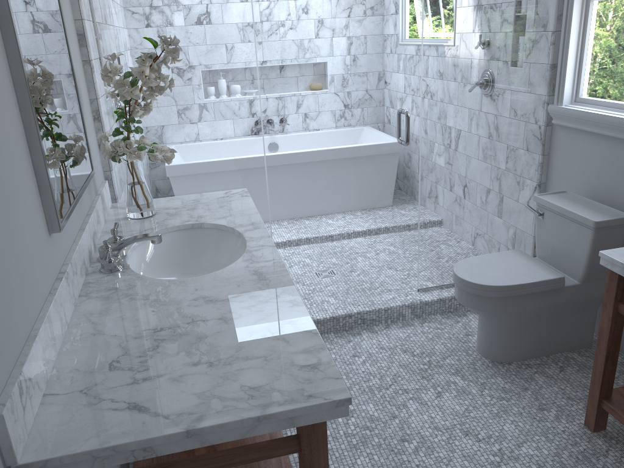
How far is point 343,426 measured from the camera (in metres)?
2.27

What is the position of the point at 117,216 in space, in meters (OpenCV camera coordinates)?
(-0.82, -0.07, 2.28)

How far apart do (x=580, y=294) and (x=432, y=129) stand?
12.3 ft

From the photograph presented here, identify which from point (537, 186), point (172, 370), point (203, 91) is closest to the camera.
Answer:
point (172, 370)

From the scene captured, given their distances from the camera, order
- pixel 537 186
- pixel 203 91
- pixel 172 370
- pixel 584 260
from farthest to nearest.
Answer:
1. pixel 203 91
2. pixel 537 186
3. pixel 584 260
4. pixel 172 370

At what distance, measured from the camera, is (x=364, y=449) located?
7.04 feet

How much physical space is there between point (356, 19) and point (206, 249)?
17.9 feet

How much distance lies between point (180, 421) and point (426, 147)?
5396 mm

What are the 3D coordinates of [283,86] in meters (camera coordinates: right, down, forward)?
(-0.34, -1.79, 6.56)

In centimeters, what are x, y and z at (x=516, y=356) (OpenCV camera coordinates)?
(100, 60, 263)

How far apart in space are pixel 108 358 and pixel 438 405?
1.58 m

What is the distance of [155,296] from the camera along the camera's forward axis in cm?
155

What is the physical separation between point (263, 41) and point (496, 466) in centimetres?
566

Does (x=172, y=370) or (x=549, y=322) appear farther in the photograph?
(x=549, y=322)

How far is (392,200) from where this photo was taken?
6186 millimetres

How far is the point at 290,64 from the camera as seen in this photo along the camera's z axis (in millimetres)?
6506

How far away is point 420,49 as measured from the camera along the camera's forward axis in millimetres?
6218

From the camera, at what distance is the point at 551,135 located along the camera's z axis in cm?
297

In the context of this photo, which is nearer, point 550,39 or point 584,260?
point 584,260

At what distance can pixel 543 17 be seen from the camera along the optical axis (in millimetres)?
5517

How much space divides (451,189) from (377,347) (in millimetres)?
3357

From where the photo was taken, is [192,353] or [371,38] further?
[371,38]

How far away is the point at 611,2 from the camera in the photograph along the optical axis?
12565 millimetres
